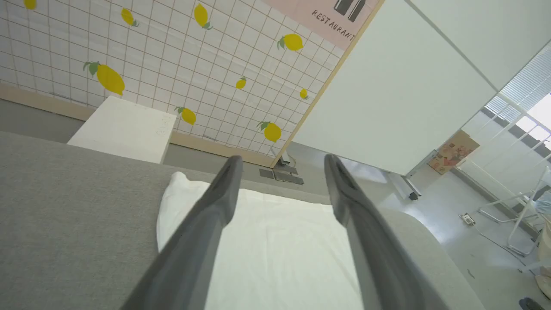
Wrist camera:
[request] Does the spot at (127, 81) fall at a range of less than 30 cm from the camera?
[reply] No
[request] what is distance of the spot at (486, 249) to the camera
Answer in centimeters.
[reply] About 166.9 cm from the camera.
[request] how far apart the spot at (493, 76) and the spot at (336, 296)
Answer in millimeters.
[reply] About 1581 mm, straight-line.
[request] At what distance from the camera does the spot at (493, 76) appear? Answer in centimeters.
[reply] The spot at (493, 76) sits about 115.3 cm away.
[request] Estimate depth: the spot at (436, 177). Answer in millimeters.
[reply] 2450 mm, roughly.
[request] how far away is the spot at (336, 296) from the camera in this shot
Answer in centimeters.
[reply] About 29.8 cm from the camera.
